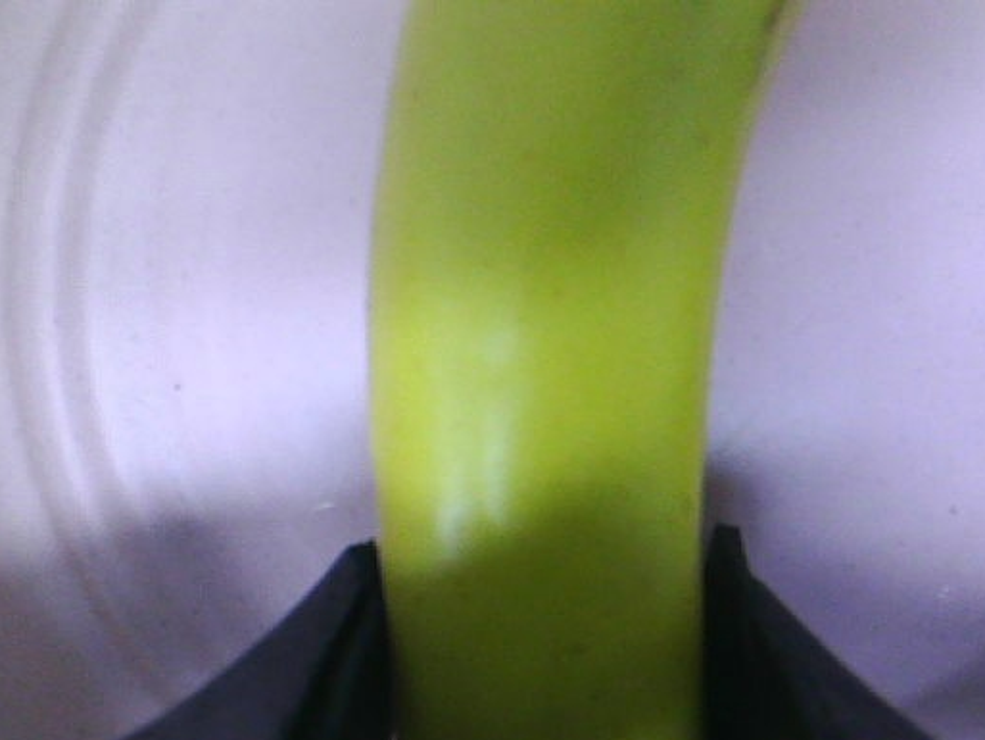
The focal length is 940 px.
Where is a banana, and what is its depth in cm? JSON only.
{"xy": [567, 135], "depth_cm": 9.1}
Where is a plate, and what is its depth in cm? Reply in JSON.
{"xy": [945, 356], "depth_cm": 12.9}
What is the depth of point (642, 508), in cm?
9.8
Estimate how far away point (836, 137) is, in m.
0.13
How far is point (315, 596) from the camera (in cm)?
10.5
